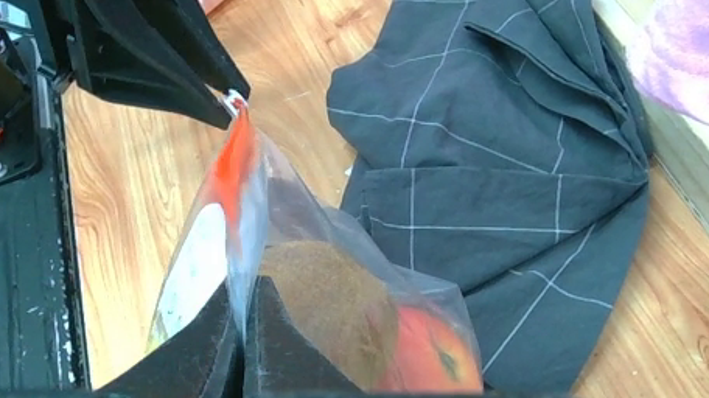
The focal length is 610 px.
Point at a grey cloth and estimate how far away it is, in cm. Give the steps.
Location: (488, 114)
Edges: (344, 200), (649, 155)
Size in the image = sqrt((649 - 344)^2 + (200 - 155)^2) = 308 px
Physical size: about 18.8 cm
Depth = focal length * physical size / size in the image = 610 * 18.8 / 308 = 37.2 cm
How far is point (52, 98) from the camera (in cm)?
59.8
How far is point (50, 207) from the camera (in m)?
0.516
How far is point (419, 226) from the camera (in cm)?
38.0
